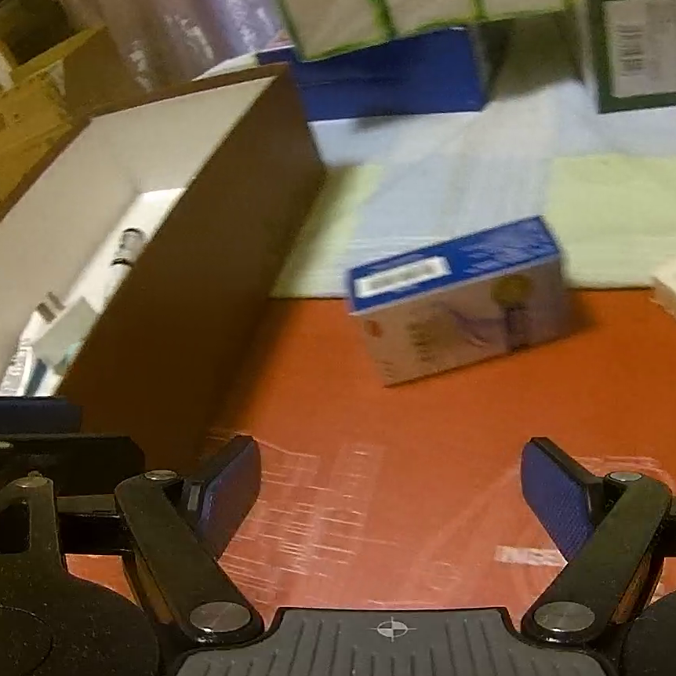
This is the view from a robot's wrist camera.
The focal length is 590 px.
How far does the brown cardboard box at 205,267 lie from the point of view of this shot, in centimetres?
About 36.0 centimeters.

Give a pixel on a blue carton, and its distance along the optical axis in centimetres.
463,299, 31.4 centimeters

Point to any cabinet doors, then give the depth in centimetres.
Not in view.

